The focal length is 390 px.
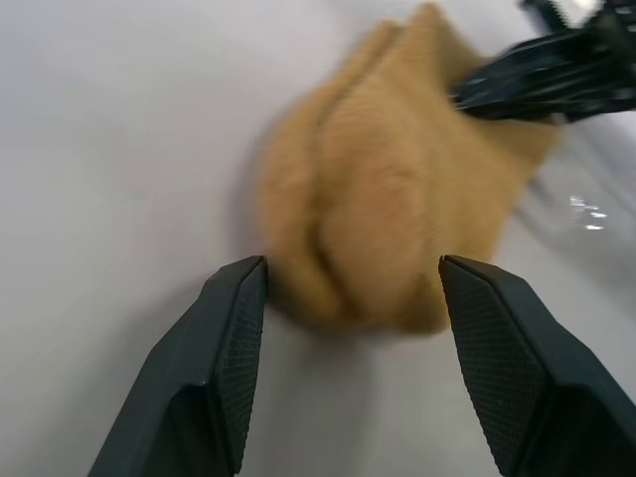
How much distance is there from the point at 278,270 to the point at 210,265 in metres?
0.02

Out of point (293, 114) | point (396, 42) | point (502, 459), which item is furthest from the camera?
point (396, 42)

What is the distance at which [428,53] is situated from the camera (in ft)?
0.57

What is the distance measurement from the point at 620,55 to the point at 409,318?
0.514 ft

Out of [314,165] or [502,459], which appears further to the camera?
[314,165]

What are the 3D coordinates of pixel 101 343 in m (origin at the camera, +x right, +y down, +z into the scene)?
(-0.044, 0.021, 0.079)

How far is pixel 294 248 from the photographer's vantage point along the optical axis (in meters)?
0.10

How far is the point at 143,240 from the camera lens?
92 mm

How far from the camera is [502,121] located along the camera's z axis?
187 millimetres

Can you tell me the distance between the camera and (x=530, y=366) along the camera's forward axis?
0.204ft

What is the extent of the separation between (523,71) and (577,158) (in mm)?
80

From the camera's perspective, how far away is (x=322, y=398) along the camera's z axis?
0.09 meters

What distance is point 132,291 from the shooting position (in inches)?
3.37

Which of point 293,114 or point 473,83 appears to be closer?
point 293,114

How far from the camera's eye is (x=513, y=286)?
77 millimetres

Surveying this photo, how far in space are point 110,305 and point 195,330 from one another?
0.03 metres

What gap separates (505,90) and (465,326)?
0.429 feet

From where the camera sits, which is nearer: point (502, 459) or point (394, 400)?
point (502, 459)

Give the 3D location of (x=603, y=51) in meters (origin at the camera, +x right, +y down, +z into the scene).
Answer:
(0.123, -0.083, 0.168)

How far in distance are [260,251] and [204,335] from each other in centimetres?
3.6

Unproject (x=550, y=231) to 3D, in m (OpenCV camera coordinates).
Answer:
(0.102, -0.005, 0.172)

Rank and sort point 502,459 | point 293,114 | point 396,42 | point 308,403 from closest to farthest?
point 502,459 → point 308,403 → point 293,114 → point 396,42

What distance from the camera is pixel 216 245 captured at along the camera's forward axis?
0.312ft
